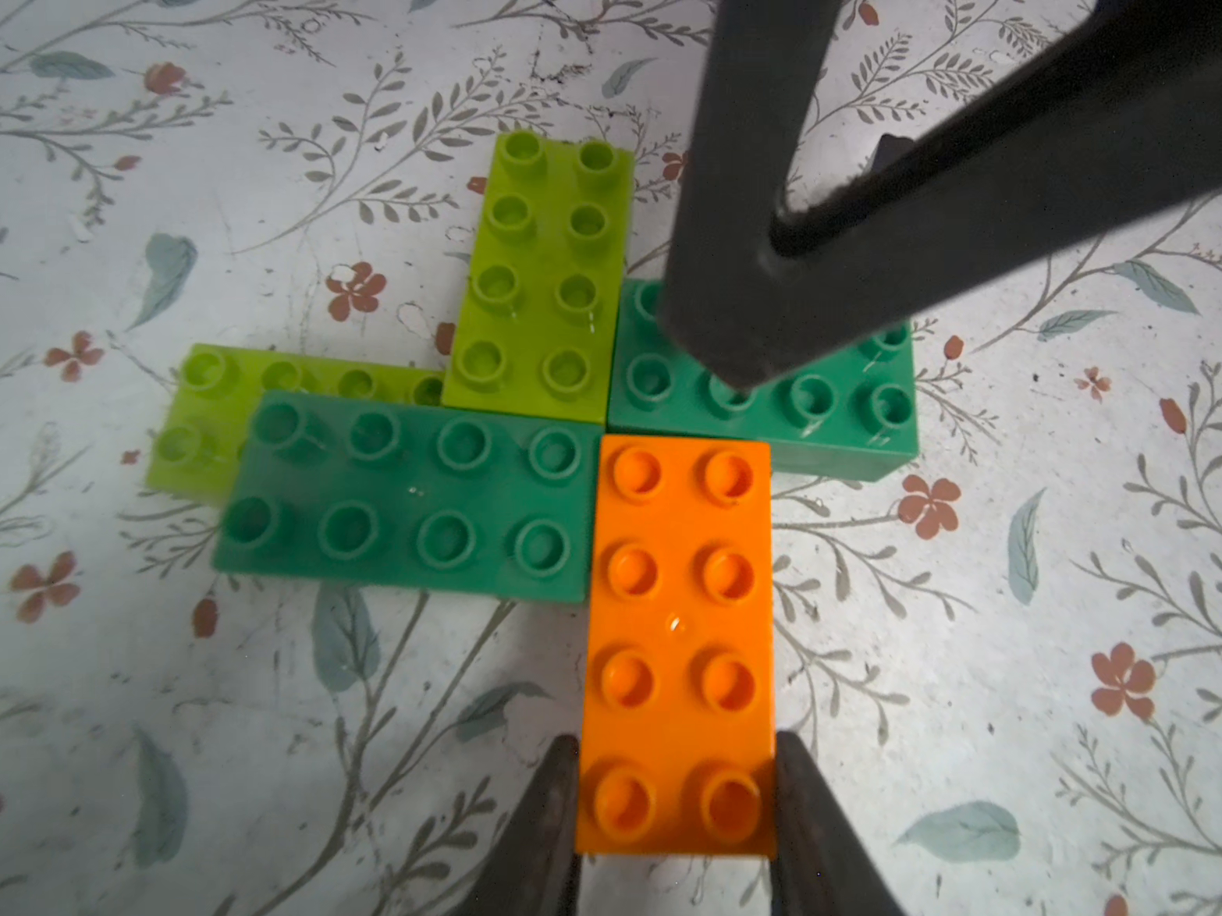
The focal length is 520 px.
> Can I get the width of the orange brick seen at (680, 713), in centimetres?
3.0 centimetres
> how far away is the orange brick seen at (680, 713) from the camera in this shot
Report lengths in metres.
0.084 metres
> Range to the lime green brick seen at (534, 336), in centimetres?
9.9 centimetres
